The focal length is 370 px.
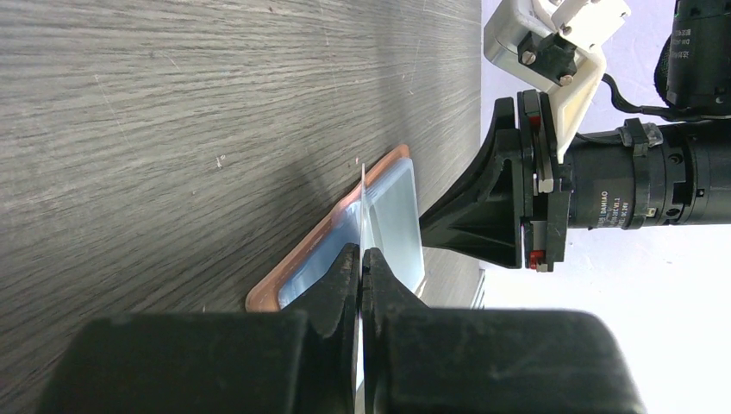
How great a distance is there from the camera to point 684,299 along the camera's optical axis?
514mm

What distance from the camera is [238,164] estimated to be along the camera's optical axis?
0.414ft

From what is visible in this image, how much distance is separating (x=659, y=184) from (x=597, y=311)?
474 mm

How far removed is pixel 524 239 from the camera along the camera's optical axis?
0.230 metres

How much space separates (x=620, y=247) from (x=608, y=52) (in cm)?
26.8

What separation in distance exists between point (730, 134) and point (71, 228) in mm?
269

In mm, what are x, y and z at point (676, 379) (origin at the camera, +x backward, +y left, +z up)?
(-563, -476, -260)

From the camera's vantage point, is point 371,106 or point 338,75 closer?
point 338,75

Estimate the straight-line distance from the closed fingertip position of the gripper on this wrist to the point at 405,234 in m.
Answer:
0.092

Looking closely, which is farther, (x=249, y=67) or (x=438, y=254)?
(x=438, y=254)

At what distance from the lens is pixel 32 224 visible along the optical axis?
7.7 cm

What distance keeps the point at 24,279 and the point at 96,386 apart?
0.218 ft

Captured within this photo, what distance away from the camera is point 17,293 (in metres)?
0.075

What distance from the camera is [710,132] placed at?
18.6cm

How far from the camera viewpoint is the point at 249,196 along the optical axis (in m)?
0.132

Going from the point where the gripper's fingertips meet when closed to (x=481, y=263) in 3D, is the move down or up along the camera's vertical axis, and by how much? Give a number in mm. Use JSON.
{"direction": "down", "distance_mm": 74}

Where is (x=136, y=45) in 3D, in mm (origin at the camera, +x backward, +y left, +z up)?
(-93, 58, 41)

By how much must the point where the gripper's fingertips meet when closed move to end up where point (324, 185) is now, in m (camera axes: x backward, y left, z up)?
(-0.026, 0.017, 0.029)

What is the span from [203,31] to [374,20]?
125mm

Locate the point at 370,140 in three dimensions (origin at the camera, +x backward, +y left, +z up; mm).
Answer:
(-214, -3, 40)

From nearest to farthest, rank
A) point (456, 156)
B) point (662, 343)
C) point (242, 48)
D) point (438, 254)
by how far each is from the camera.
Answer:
point (242, 48) < point (438, 254) < point (456, 156) < point (662, 343)

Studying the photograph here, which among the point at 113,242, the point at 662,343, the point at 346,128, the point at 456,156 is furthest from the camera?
the point at 662,343

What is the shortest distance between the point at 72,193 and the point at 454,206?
0.208 m

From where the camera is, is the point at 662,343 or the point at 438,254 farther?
the point at 662,343

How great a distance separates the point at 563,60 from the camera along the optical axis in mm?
161

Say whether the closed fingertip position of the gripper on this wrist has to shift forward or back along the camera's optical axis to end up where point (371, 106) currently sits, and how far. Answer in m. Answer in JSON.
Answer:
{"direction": "forward", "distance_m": 0.065}

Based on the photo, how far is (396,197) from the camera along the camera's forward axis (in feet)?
0.730
